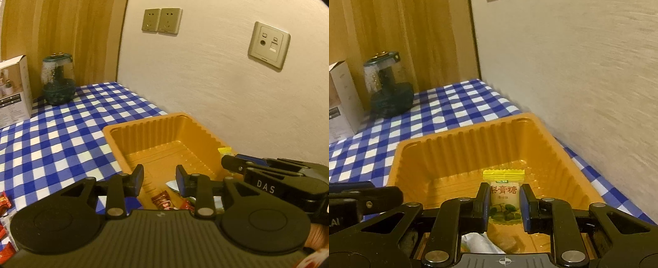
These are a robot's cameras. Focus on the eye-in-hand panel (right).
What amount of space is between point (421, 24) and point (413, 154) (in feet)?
1.518

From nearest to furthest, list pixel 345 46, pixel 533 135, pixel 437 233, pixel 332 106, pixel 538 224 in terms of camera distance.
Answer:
pixel 437 233
pixel 538 224
pixel 533 135
pixel 332 106
pixel 345 46

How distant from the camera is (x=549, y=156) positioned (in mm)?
277

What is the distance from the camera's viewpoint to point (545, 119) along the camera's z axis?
431mm

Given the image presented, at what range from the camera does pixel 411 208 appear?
0.294 ft

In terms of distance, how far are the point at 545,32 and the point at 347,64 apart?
0.564 m

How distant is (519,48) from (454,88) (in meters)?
0.305

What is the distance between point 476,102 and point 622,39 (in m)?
0.426

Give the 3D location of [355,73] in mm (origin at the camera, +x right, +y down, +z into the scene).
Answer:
(-419, -181, 599)

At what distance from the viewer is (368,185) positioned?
0.181 m

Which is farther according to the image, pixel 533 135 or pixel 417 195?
pixel 533 135

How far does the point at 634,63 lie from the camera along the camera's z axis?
0.200 meters

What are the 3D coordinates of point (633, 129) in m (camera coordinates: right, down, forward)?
(0.158, -0.005, 0.229)

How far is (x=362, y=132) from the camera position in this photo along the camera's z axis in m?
0.544

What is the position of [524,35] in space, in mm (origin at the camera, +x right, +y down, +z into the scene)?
(57, -183, 404)

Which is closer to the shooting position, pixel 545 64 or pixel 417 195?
pixel 417 195

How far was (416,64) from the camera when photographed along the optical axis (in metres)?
0.665

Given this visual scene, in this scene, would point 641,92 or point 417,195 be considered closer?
point 641,92

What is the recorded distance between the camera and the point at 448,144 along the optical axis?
13.46 inches

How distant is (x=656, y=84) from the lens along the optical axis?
0.181 m

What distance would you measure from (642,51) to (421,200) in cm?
32.0

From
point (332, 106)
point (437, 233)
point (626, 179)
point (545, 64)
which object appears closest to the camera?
point (437, 233)

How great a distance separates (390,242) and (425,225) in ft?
0.081
